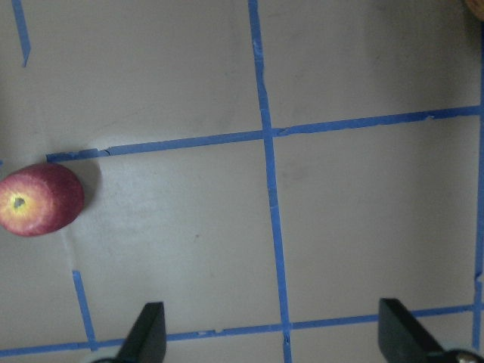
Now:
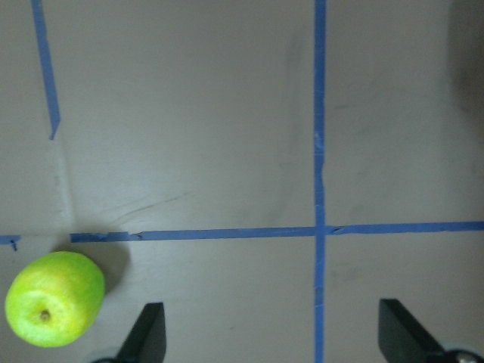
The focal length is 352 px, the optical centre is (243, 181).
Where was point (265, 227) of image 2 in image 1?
[218, 134]
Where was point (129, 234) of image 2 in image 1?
[98, 150]
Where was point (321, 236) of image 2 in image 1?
[268, 138]
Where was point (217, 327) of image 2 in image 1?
[185, 234]
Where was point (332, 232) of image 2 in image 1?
[278, 134]
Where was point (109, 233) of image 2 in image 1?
[80, 151]
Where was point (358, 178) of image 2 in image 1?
[296, 81]
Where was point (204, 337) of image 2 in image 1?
[174, 246]
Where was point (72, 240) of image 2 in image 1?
[48, 160]
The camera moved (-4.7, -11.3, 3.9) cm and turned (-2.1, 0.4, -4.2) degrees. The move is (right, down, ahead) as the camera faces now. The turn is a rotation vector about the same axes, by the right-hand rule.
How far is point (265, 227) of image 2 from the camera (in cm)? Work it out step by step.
Same point in image 1: (218, 134)
Lens distortion: small
Corrected for the turn = (218, 134) rotated by (2.1, -0.4, 4.2) degrees = (219, 119)
Disparity in y = 119 − 227 = -108 px
Pixels from centre = 119 − 181 = -62 px
Depth = (focal length × move down − pixels from centre × move ahead) ÷ disparity = (352 × (-11.3) − (-62) × 3.9) ÷ (-108) = (-3977.6 − (-241.8)) ÷ (-108) = -3735.8 ÷ (-108) = 34.6 cm
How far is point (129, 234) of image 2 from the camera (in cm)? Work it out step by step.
Same point in image 1: (98, 150)
Lens distortion: small
Corrected for the turn = (98, 150) rotated by (2.1, -0.4, 4.2) degrees = (98, 126)
Disparity in y = 126 − 234 = -108 px
Pixels from centre = 126 − 181 = -55 px
Depth = (focal length × move down − pixels from centre × move ahead) ÷ disparity = (352 × (-11.3) − (-55) × 3.9) ÷ (-108) = (-3977.6 − (-214.5)) ÷ (-108) = -3763.1 ÷ (-108) = 34.8 cm
